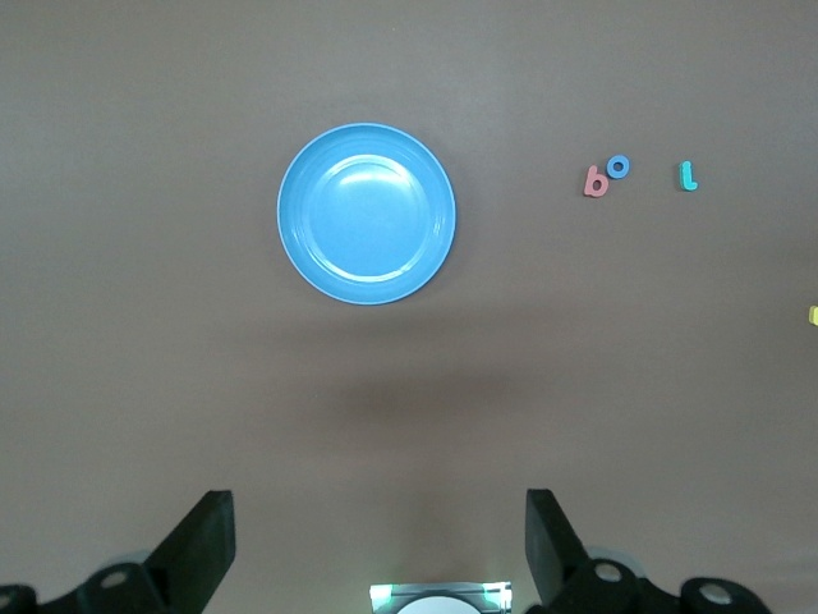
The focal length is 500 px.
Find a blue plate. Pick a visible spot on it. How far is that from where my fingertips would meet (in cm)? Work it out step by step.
Where the fingertips would meet: pixel (381, 499), depth: about 16.4 cm
Blue plate: pixel (367, 214), depth: about 56.5 cm
Ahead = object depth - fingertip depth = 56.5 - 16.4 = 40.1 cm
Right of the fingertips: about -4.2 cm
Down from the fingertips: about -17.4 cm
Distance = sqrt(ahead^2 + right^2 + down^2) = sqrt(40.1^2 + (-4.2)^2 + (-17.4)^2) = 43.9 cm
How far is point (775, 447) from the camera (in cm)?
62.6
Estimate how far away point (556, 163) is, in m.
0.555
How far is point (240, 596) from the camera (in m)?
0.688
